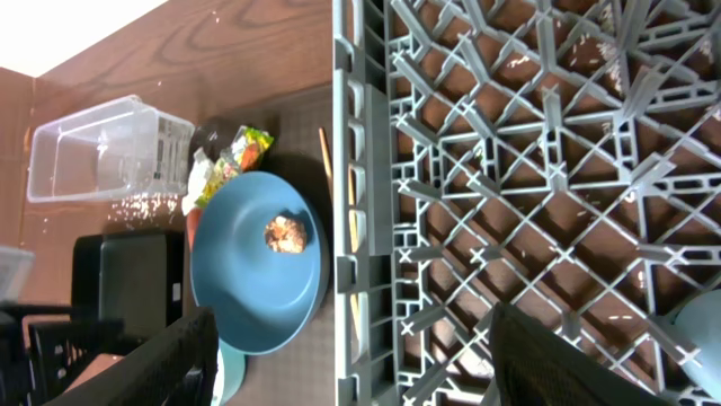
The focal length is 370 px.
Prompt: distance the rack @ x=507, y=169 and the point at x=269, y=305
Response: 12.3 in

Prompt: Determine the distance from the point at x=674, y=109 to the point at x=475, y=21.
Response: 6.7 in

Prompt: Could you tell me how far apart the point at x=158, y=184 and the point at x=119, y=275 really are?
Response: 9.3 in

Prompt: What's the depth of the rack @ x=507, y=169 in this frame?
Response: 12.6 in

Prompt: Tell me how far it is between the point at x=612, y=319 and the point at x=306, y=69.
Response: 16.0 in

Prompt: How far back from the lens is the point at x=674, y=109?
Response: 10.4 in

